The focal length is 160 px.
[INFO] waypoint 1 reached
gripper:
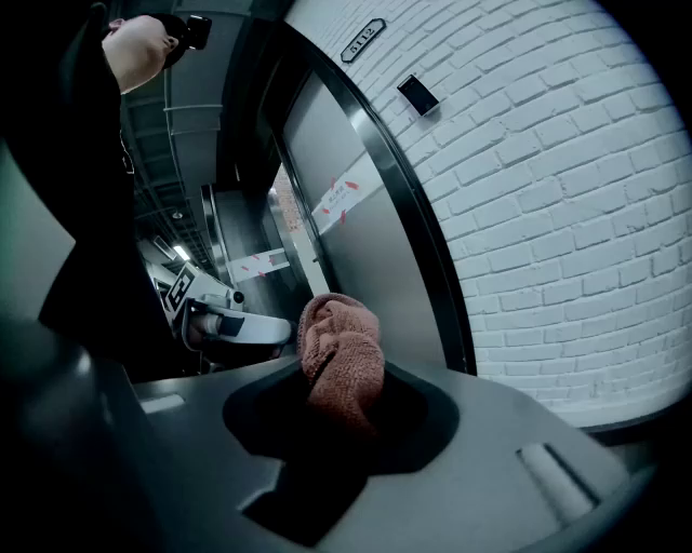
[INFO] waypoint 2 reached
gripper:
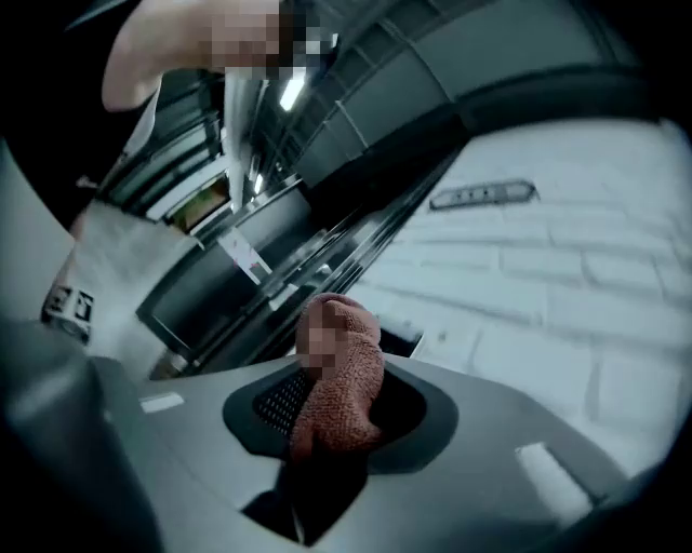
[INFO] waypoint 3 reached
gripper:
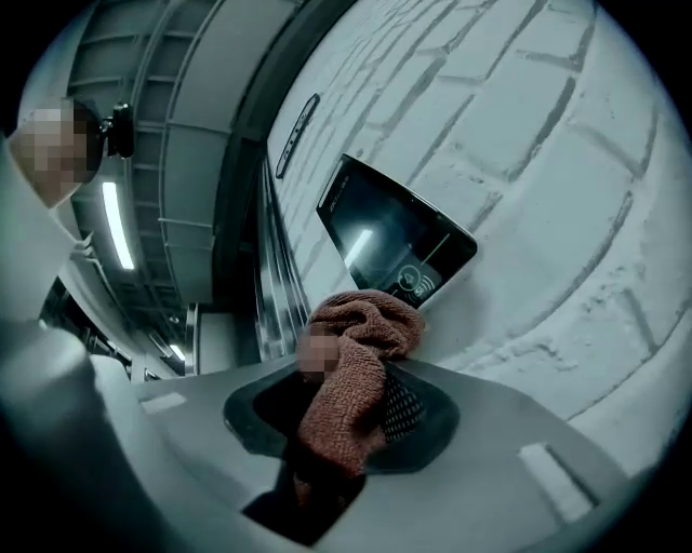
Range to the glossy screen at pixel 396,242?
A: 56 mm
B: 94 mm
B
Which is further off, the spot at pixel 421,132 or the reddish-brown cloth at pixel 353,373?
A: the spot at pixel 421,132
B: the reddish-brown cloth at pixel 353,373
A
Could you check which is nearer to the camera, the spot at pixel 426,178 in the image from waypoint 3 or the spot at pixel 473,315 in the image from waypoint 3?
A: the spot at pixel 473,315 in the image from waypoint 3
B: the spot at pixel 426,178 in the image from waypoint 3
A
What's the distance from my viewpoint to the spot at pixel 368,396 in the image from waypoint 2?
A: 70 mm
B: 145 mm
A
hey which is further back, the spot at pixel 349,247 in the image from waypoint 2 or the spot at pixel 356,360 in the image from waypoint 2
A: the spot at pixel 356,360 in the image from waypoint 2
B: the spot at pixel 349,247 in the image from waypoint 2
B
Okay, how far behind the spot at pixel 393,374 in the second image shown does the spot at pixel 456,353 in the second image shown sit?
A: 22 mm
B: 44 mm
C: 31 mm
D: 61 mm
D
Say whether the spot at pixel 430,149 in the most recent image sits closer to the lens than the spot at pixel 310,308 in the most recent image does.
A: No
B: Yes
B
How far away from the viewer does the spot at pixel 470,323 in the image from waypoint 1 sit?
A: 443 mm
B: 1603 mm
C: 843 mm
A
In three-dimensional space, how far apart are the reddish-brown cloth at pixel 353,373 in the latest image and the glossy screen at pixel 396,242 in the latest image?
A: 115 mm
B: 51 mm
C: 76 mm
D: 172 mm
C
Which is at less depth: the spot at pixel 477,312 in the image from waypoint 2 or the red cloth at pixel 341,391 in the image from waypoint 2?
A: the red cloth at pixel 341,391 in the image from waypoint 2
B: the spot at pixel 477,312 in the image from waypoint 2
A
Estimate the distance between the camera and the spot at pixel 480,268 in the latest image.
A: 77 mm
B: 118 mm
A
